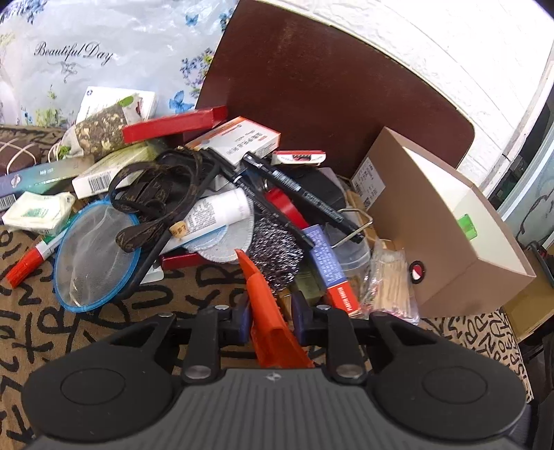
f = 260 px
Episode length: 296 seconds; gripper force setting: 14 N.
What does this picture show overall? A black gripper with a reddish-orange piece at its front faces a cluttered pile of small household items on a patterned cloth, with an open box to the right.
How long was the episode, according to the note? 296 seconds
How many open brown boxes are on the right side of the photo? Just one
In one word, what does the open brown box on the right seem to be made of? Cardboard
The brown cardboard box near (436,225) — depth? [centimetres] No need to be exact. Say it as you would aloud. Twenty-three centimetres.
